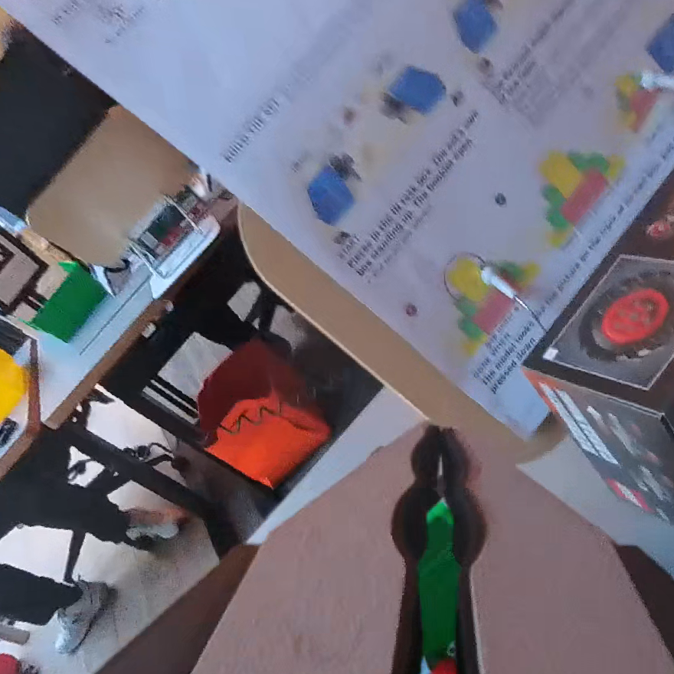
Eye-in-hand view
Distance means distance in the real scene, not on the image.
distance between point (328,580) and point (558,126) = 37.4 cm
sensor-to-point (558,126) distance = 39.6 cm
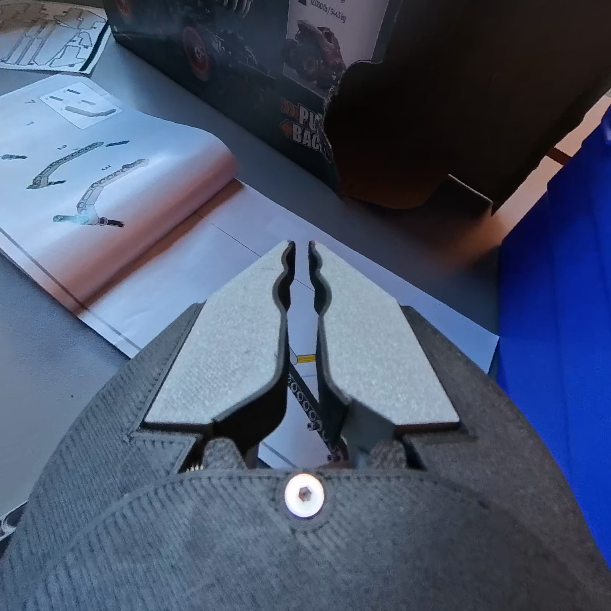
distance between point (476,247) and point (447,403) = 18.8 cm
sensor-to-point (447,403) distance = 7.1 cm
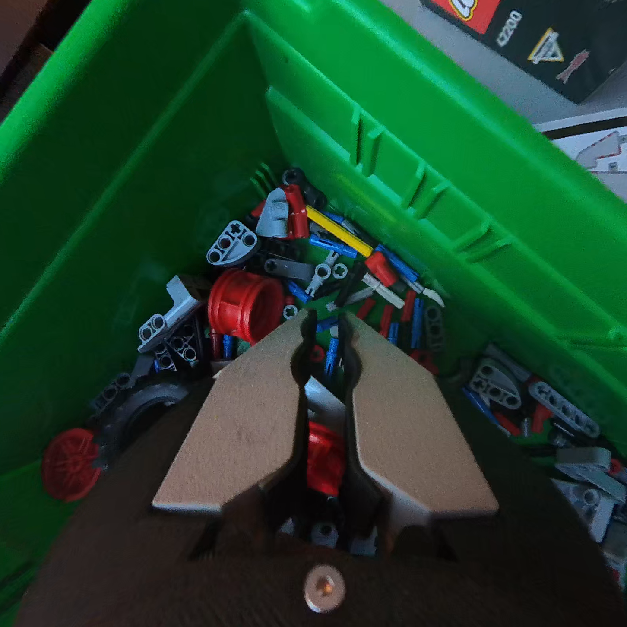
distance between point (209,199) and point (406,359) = 9.6 cm
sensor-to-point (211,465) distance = 7.0 cm
